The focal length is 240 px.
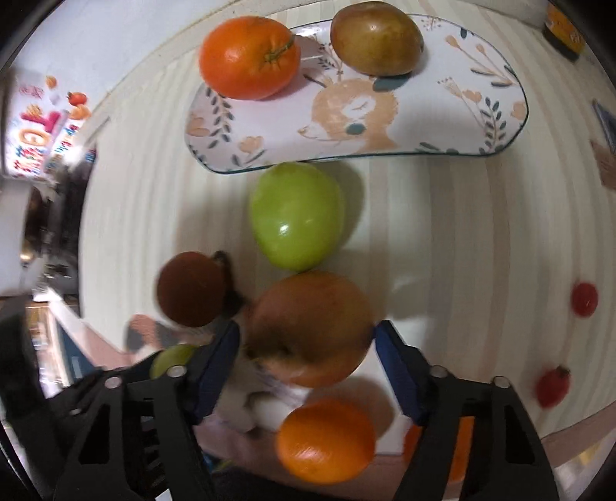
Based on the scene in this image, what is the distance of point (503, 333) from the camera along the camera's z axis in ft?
0.37

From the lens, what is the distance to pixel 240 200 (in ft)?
0.59

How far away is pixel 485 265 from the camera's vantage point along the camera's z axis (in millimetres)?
119

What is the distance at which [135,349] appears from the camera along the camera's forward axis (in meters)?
0.24

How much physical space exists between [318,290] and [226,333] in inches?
1.81

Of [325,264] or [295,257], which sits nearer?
[295,257]

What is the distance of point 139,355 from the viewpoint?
0.23 m

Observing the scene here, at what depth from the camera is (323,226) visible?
0.380 feet

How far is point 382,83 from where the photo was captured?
135mm

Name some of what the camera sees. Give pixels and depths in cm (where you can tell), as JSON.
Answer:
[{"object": "brownish fruit", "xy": [377, 39]}, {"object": "larger brown fruit", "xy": [312, 328], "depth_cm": 9.8}, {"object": "patterned plate", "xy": [270, 127], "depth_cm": 16.4}]

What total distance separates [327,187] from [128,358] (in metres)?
0.34

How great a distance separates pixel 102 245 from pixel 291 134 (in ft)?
1.12

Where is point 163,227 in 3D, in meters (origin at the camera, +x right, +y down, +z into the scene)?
(-0.147, -0.036, 0.213)

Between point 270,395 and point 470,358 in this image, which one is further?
point 270,395

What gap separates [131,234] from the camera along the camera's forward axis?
238 millimetres

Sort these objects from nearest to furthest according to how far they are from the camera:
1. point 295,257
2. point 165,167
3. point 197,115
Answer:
point 295,257
point 197,115
point 165,167

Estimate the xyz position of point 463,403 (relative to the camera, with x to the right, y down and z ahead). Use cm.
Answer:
(5.3, 4.7, 5.6)

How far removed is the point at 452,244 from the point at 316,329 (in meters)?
0.10
